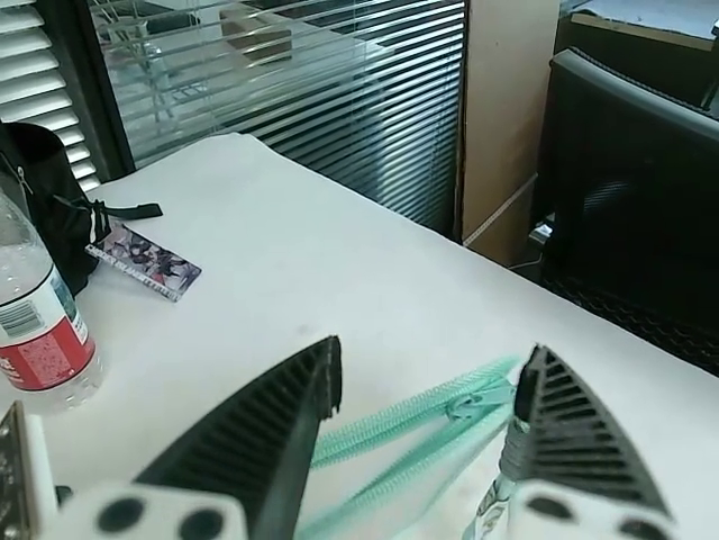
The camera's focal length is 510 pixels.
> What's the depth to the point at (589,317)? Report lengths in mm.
495 millimetres
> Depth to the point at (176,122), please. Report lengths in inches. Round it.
29 inches
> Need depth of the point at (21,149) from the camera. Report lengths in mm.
466 millimetres
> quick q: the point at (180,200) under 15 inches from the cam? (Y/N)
N
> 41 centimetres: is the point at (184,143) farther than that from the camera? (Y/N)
Y
